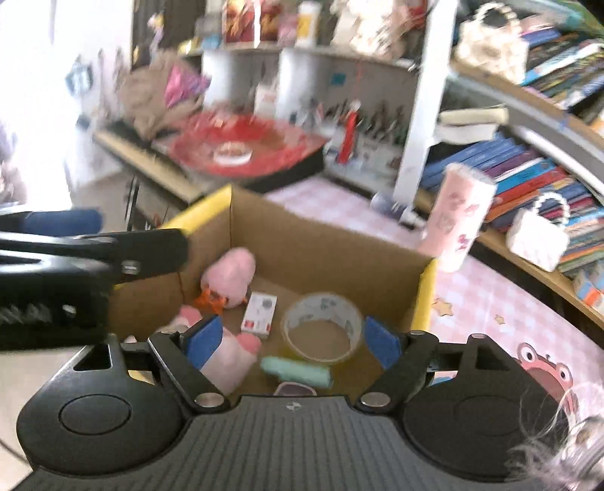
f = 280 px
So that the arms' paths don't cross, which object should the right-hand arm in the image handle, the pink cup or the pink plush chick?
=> the pink cup
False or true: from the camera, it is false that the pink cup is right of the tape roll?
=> false
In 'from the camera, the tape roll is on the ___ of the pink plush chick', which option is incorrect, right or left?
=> left
